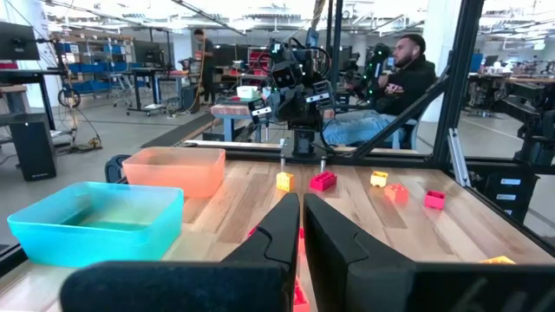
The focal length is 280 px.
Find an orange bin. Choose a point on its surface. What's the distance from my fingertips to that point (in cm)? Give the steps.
Where the fingertips would meet: at (305, 207), depth ≈ 11.0 cm
Orange bin: at (187, 168), depth ≈ 53.5 cm
Ahead = object depth − fingertip depth = 53.5 − 11.0 = 42.5 cm
Right of the fingertips ≈ -18.4 cm
Down from the fingertips ≈ 0.0 cm
Distance = √(ahead² + right² + down²) = √(42.5² + (-18.4)² + 0.0²) = 46.3 cm
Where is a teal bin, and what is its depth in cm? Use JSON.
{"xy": [99, 222], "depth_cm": 46.3}
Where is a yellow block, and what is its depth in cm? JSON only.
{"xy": [286, 178], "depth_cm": 59.3}
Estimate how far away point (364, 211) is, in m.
0.52
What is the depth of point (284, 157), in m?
0.76
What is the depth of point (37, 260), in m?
0.36
